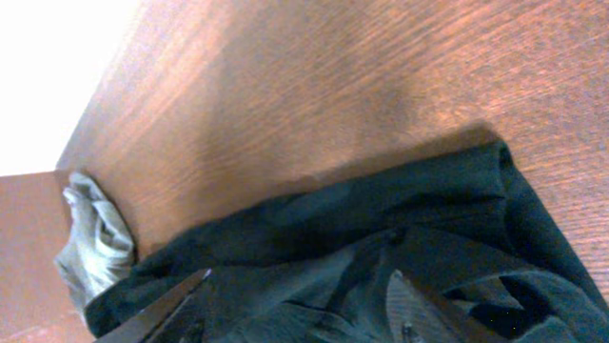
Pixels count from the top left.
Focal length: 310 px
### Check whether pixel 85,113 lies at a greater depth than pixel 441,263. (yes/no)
yes

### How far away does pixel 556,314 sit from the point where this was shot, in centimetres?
13.3

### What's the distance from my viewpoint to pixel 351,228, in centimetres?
20.3

